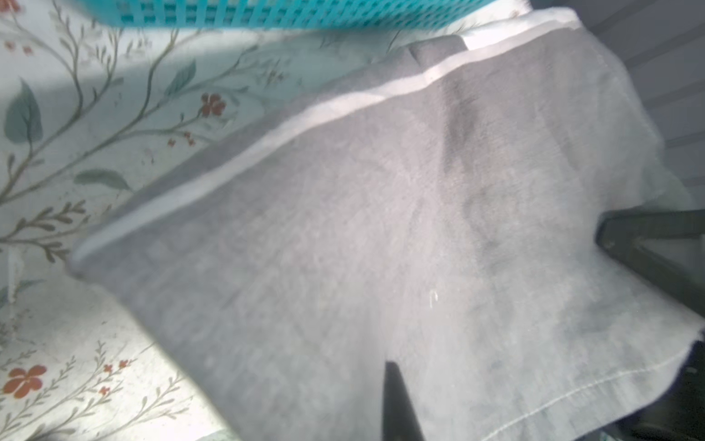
**Question:** For this image, determine the depth of point (x=466, y=401). Tell me briefly.
**Answer:** Roughly 15.2 cm.

**Question:** What's the camera's distance to point (x=681, y=404)? Answer in a sentence.
**Answer:** I'd estimate 18.9 cm.

**Question:** How far away does point (x=62, y=429) sit from the point where this was shot? Answer in a sentence.
**Answer:** Point (x=62, y=429) sits about 15.9 cm away.

**Question:** Compute the depth of point (x=407, y=394) in camera coordinates. Tell me briefly.
**Answer:** Depth: 8.0 cm.

**Question:** Tell me the distance from the camera to point (x=451, y=198). Answer in a sentence.
**Answer:** It's 15.6 cm away.

